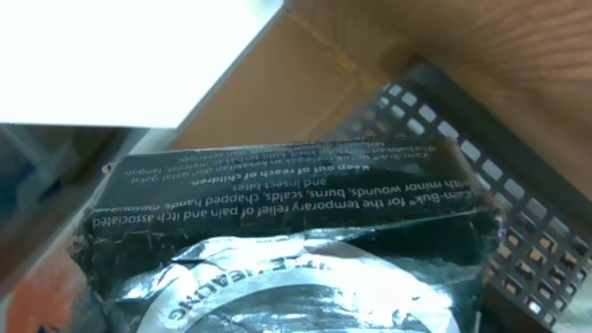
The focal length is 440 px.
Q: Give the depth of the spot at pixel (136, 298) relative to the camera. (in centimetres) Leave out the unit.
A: 6.6
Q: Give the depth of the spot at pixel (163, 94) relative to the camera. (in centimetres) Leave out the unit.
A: 72.8
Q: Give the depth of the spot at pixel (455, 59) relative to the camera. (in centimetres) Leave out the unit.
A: 47.6
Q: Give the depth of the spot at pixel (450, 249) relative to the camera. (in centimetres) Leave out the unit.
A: 6.5
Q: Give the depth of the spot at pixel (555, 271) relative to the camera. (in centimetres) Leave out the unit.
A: 55.4
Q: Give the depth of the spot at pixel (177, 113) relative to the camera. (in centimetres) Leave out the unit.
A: 89.5
